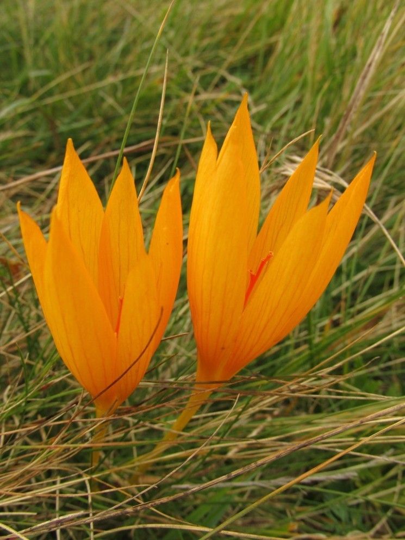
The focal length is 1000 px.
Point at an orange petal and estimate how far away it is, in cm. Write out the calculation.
Pixel: (217, 262)
Edge pixels: (209, 379), (230, 129)
Apparent size = √((230 - 209)² + (379 - 129)²) = 251 px
Real size ≈ 4.6 cm
Depth = focal length × real size / apparent size = 1000 × 4.6 / 251 = 18.3 cm
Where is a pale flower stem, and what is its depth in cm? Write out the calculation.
Pixel: (174, 428)
Edge pixels: (134, 479), (211, 388)
Apparent size = √((211 - 134)² + (479 - 388)²) = 119 px
Real size ≈ 2.6 cm
Depth = focal length × real size / apparent size = 1000 × 2.6 / 119 = 21.8 cm
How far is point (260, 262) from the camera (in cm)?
20.8
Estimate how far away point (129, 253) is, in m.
0.203
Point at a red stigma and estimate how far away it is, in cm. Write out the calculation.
Pixel: (256, 276)
Edge pixels: (243, 308), (269, 251)
Apparent size = √((269 - 243)² + (308 - 251)²) = 63 px
Real size ≈ 1.2 cm
Depth = focal length × real size / apparent size = 1000 × 1.2 / 63 = 19.0 cm
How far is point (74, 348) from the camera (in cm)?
18.5
